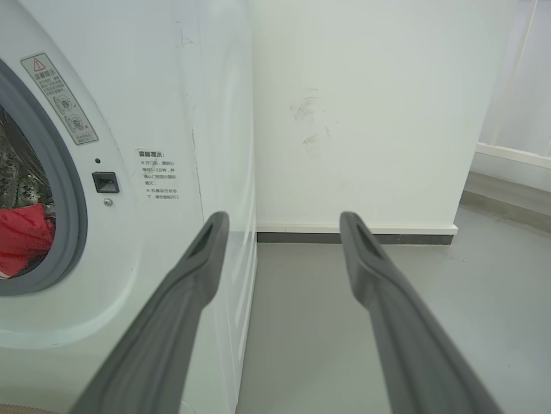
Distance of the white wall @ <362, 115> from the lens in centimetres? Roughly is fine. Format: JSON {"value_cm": 82}
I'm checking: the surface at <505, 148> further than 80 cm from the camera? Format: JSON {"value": true}
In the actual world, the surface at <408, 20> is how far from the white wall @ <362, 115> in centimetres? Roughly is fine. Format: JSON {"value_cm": 26}
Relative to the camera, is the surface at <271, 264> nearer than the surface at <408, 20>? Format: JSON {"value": false}
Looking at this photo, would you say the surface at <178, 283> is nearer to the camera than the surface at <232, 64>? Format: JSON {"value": true}
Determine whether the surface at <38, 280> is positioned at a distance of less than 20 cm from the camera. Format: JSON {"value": false}
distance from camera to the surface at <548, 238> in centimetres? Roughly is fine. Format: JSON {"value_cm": 103}
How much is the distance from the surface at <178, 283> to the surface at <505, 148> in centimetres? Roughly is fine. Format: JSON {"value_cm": 167}
